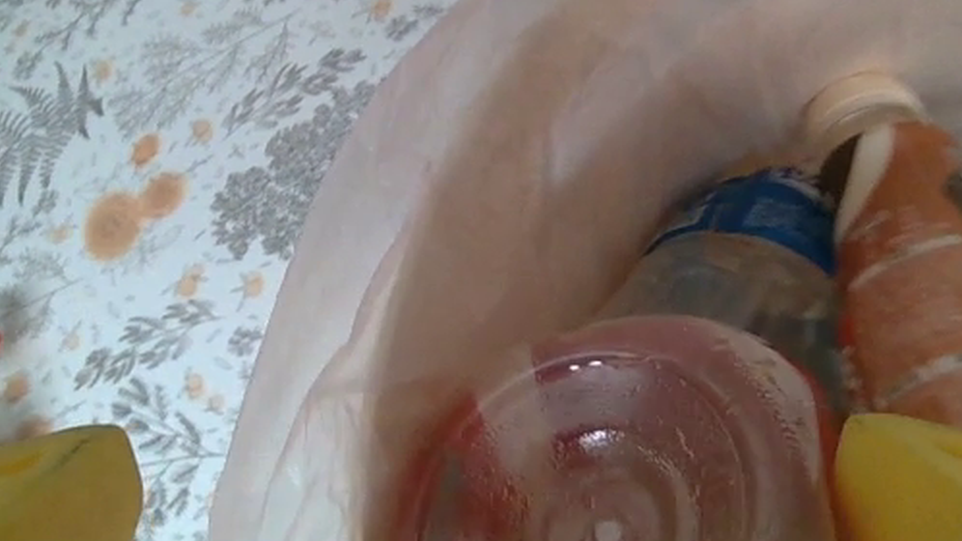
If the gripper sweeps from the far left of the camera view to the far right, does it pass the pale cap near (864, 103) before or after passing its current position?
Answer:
after
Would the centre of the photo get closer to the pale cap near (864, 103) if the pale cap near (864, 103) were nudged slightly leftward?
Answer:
yes
